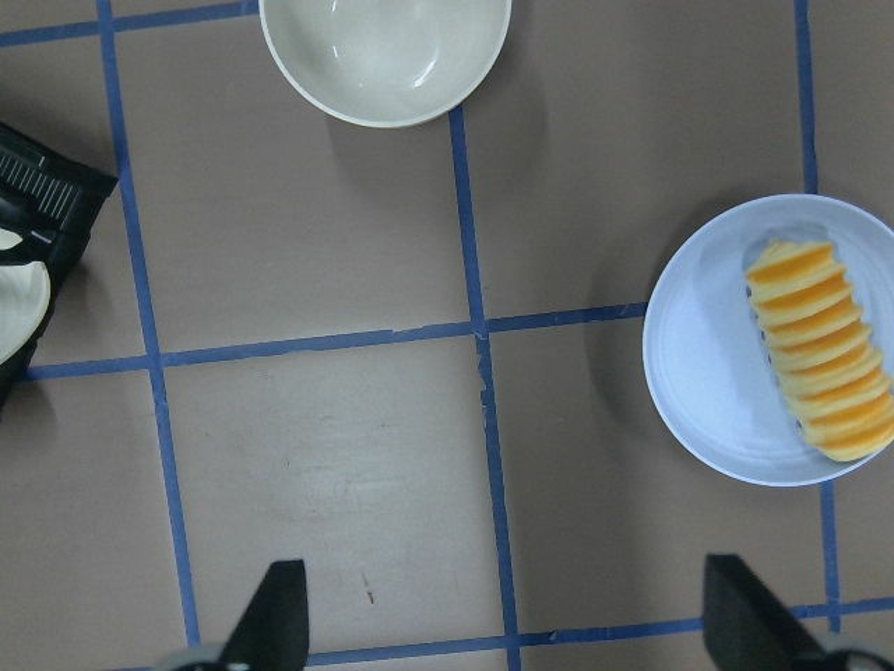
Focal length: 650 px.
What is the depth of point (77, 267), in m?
0.468
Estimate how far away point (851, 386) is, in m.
0.422
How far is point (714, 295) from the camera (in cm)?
46.1
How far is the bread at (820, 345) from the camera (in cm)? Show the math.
True span ≈ 15.6 cm
Edges: (776, 241), (867, 453)
Span in pixels = √((867 - 776)² + (453 - 241)²) = 231 px
Depth = focal length · true span / span in pixels = 650 · 15.6 / 231 = 43.9 cm
